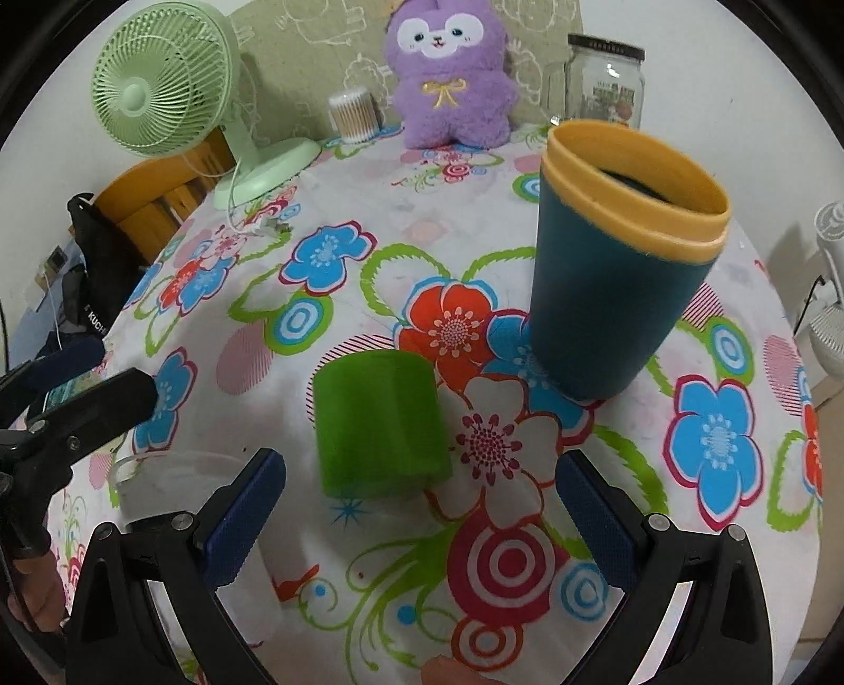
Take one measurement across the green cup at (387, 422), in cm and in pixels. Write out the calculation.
Actual size ~ 4.7 cm
Opposite edges: (316, 431), (440, 416)
Size in the image = sqrt((440 - 316)**2 + (431 - 416)**2) = 125 px
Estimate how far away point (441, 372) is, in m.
0.164
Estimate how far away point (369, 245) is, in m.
0.228
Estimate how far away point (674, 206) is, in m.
0.081
